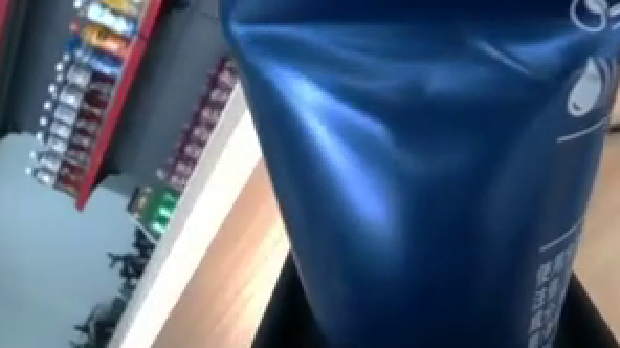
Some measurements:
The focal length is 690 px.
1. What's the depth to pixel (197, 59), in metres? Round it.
2.14
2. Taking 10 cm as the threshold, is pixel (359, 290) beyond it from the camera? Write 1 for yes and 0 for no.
0
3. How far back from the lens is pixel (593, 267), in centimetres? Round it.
34
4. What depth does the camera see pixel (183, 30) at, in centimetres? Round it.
210
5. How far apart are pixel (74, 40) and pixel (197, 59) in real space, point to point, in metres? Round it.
0.38
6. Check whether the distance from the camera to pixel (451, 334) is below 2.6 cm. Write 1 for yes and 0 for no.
0
